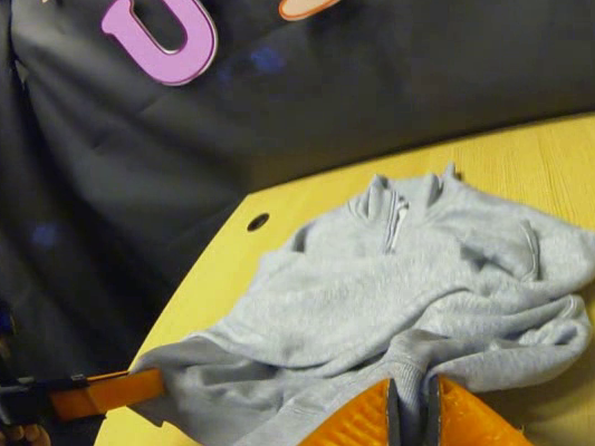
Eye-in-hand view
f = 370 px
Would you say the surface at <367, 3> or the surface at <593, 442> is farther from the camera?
The surface at <367, 3>
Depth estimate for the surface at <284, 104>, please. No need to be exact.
61 cm
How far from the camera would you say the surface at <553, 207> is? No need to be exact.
32 cm
